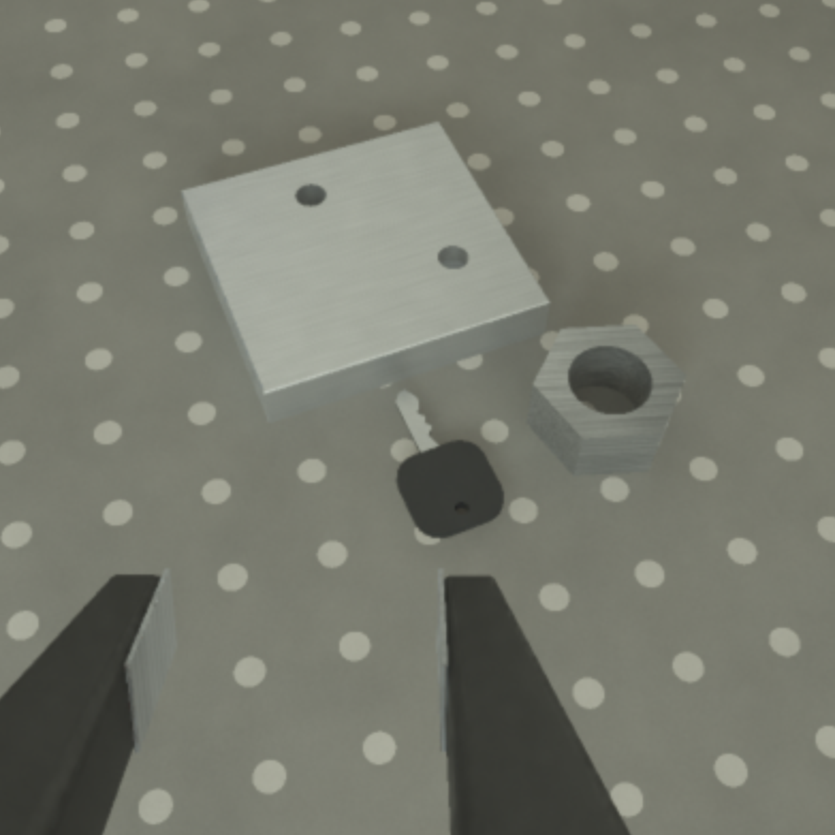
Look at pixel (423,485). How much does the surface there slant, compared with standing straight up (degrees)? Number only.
90
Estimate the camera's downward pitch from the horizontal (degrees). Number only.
56
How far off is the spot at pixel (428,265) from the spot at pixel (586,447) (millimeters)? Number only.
79
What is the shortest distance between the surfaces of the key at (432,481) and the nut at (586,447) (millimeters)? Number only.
18
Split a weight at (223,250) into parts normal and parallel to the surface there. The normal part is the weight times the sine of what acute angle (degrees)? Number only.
90
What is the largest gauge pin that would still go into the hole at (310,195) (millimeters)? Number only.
10
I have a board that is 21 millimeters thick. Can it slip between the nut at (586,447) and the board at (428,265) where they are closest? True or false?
false
